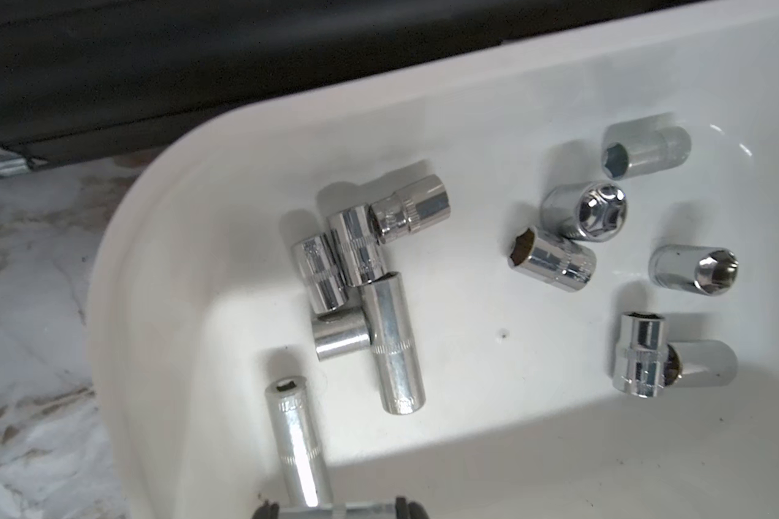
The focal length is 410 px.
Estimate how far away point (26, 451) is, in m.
0.16
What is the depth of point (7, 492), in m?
0.16
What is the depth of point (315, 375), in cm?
16.0
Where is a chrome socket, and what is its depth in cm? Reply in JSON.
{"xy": [557, 260], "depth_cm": 14.8}
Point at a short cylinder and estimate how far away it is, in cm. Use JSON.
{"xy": [687, 268], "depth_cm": 15.2}
